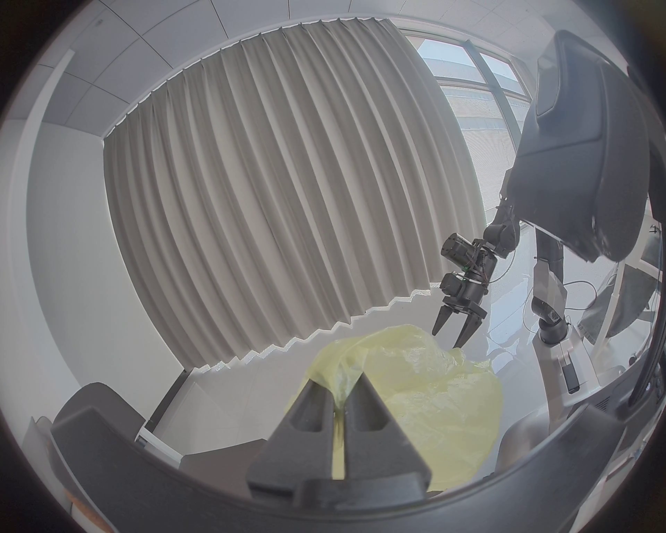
1. i need the depth for the surface at (x=182, y=204)
A: 0.51 m
B: 0.76 m
C: 1.16 m
D: 0.33 m
C
2. Tell me the distance between the surface at (x=331, y=221) and the surface at (x=477, y=338).
A: 1.24 m
B: 0.84 m
A
3. The surface at (x=294, y=301) to the surface at (x=182, y=204), how far?
A: 1.25 m
B: 0.62 m
C: 0.31 m
D: 2.50 m
A
4. Quick sanity check: the surface at (x=294, y=301) more than 0.72 m out from the camera?
A: No
B: Yes
B
5. Does the surface at (x=370, y=278) fall at a range of less than 1 m from the camera?
A: No
B: Yes
A
